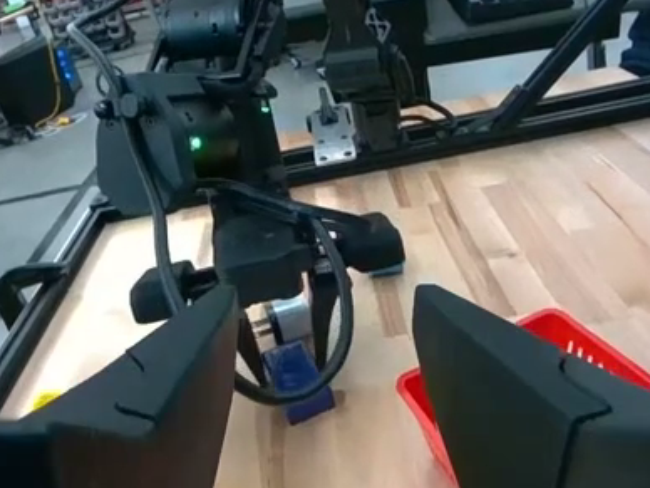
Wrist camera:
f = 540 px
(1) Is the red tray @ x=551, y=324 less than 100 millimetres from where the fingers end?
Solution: No.
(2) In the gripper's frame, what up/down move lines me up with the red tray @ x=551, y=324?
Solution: Down 117 millimetres.
